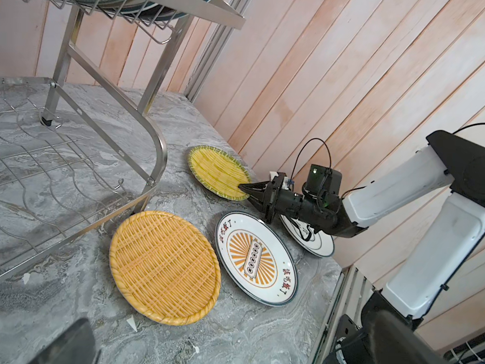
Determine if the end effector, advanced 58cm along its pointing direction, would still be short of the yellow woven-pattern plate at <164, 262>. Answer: Nope
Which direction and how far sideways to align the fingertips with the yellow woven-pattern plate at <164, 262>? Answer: With respect to the gripper tips, the lateral displacement of the yellow woven-pattern plate at <164, 262> is 10.3cm to the left.
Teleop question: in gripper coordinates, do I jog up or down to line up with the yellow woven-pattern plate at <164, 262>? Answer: In the gripper frame, pointing straight at the yellow woven-pattern plate at <164, 262> requires the gripper to move down.
